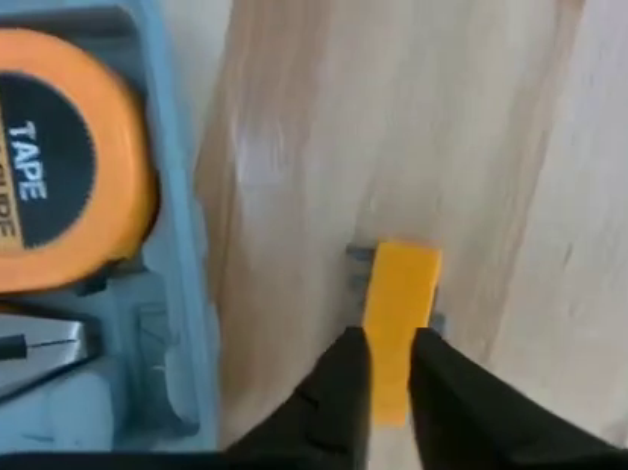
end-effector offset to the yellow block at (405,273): 0.1 inches to the right; 0.4 inches up; 1.1 inches forward
